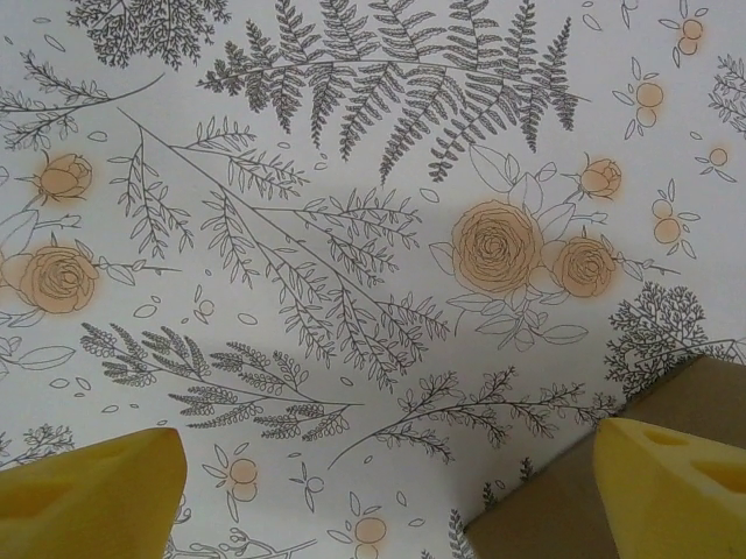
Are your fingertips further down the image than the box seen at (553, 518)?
No.
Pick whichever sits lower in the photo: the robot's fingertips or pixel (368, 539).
In the photo, pixel (368, 539) appears lower than the robot's fingertips.
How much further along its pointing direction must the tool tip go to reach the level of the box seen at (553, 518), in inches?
Around 1.7 in to go.
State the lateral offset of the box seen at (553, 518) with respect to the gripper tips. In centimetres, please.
Probably 6.3 cm right.
